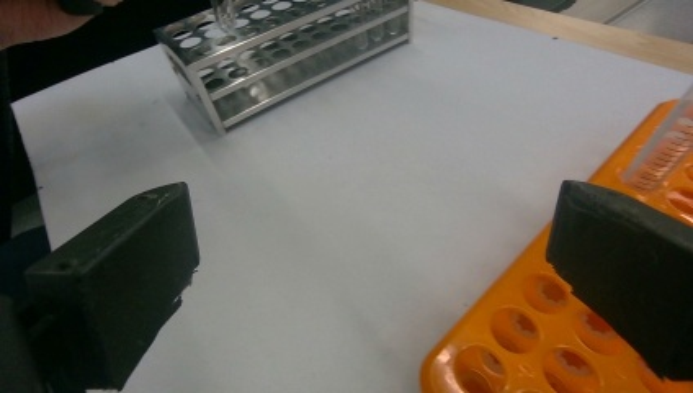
In the depth comparison of point 630,300 and point 277,135, the closer one is point 630,300.
Between point 90,189 and point 402,221, the one closer to the camera is point 402,221.
A string stretched from the orange test tube rack at 522,326 to point 432,213 would measure 4.3 inches.
The straight-line distance between point 510,185 and point 402,221 is 3.3 inches.
The camera depth at point 625,77 is 12.4 inches.
